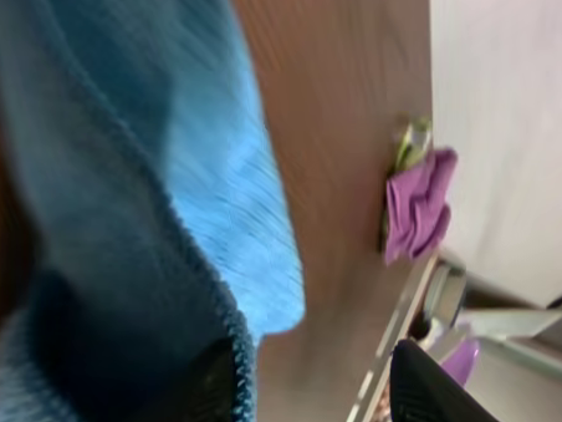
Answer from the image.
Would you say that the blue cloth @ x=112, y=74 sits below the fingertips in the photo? No.
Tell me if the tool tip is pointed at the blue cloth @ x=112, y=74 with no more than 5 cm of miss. no
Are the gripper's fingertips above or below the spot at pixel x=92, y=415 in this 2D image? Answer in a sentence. In the 2D image, the gripper's fingertips are above the spot at pixel x=92, y=415.
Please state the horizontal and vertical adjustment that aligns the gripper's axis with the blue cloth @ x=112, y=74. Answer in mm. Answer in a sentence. The gripper should go 66 mm to the left and 56 mm up.
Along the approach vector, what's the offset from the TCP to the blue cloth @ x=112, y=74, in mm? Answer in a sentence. The axial distance from the jaws to the blue cloth @ x=112, y=74 is 71 mm.
